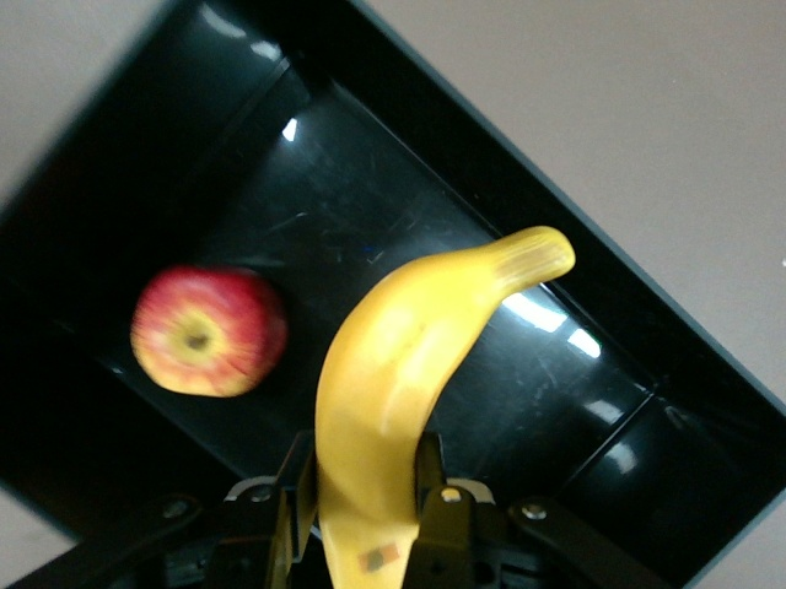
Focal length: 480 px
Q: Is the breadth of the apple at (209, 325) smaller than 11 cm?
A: Yes
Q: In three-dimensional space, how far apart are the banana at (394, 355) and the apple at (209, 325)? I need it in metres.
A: Around 0.118 m
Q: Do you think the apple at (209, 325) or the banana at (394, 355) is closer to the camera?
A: The banana
